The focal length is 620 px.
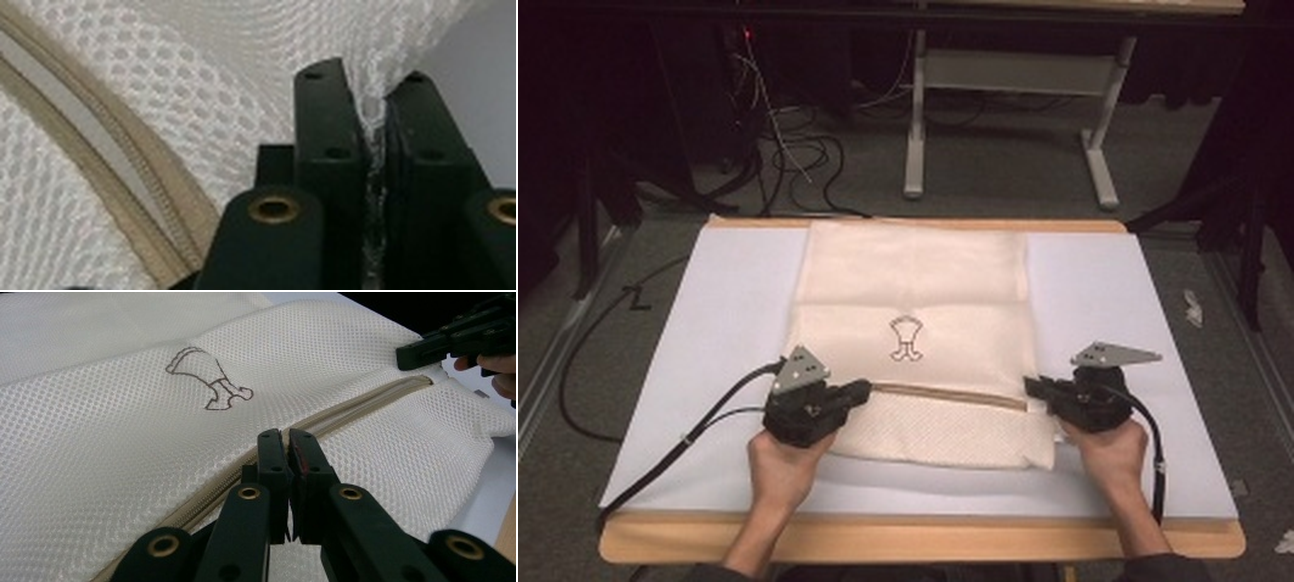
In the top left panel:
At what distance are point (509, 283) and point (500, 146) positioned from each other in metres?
0.118

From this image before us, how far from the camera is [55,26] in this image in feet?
0.428

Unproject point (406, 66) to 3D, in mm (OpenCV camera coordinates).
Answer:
(24, -13, 98)

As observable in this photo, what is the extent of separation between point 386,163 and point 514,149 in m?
0.094

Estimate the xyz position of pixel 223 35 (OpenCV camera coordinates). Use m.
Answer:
(-0.009, -0.029, 0.160)

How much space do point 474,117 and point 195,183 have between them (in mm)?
102

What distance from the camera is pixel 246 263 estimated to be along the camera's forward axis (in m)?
0.064

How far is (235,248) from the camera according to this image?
6.6cm

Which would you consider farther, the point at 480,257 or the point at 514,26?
the point at 514,26

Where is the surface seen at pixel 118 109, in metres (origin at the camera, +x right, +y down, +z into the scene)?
(-0.025, -0.007, 0.115)

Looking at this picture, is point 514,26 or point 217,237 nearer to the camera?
point 217,237

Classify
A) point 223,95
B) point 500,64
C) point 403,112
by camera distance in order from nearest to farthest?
1. point 403,112
2. point 223,95
3. point 500,64

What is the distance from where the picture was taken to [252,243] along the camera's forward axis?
0.218 feet

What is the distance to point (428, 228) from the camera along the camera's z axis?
0.248 ft

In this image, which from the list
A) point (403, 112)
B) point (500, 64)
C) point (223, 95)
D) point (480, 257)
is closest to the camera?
point (480, 257)

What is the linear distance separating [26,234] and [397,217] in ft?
0.232

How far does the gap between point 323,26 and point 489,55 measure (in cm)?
5.7

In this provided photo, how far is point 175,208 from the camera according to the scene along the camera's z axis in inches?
4.00

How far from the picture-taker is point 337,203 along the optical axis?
7.8 centimetres

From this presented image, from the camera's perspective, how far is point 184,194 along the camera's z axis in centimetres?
10.1

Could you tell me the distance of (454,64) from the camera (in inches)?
7.18

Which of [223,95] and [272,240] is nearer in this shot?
[272,240]
